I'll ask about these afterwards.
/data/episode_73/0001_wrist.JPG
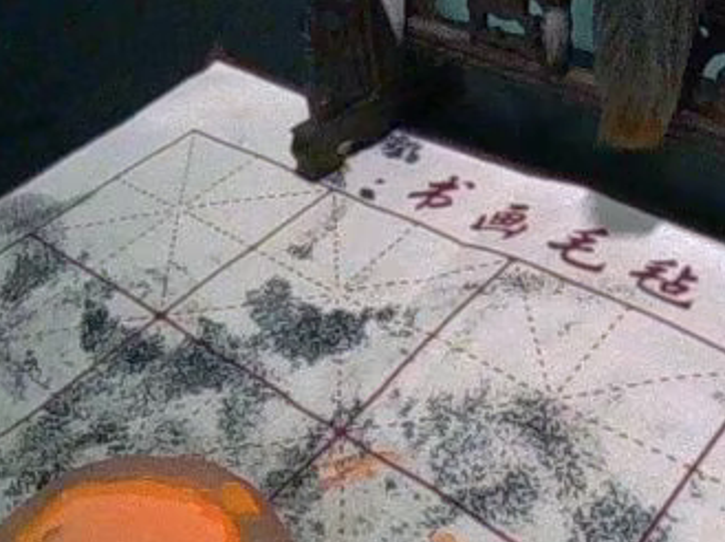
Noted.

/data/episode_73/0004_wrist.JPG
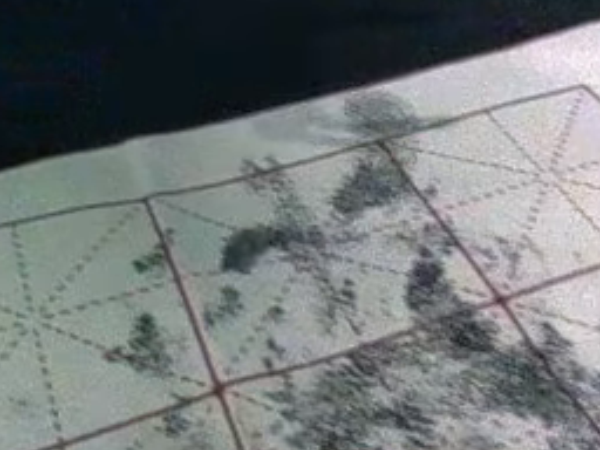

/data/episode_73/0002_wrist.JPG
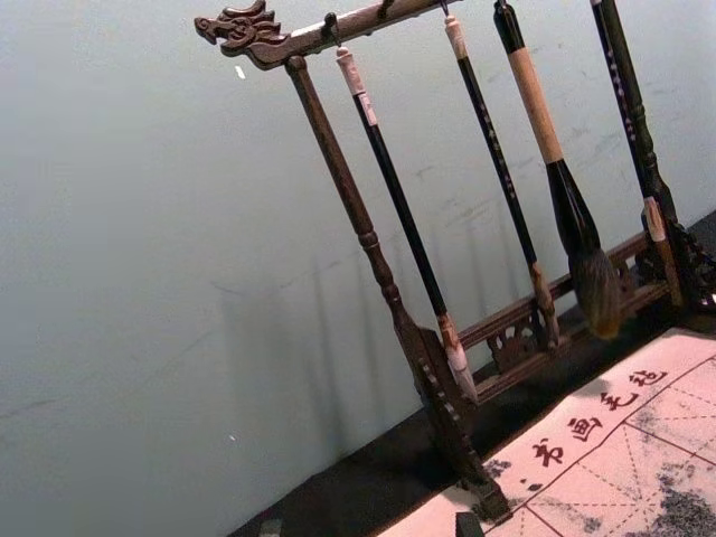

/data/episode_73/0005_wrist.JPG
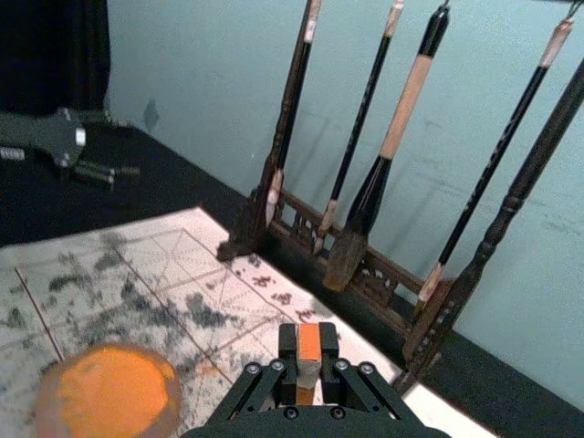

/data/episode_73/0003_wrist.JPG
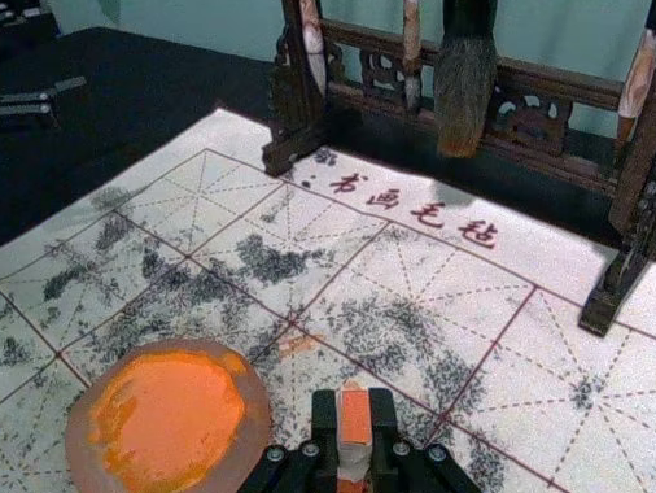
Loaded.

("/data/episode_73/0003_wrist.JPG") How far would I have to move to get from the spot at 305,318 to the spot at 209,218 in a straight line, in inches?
5.0in
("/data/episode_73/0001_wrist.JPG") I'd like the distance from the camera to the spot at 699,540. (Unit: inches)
9.1in
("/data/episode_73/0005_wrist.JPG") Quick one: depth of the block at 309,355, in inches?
5.5in
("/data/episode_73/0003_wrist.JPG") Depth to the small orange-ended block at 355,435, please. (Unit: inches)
5.9in
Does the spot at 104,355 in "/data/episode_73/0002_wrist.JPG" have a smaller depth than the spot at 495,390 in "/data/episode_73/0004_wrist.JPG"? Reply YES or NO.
NO
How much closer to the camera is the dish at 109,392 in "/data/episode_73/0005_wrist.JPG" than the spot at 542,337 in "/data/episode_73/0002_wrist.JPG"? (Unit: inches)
2.5in
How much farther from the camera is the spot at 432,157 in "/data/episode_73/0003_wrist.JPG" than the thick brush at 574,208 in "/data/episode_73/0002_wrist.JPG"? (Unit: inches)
3.5in
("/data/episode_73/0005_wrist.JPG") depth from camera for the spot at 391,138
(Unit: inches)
11.7in
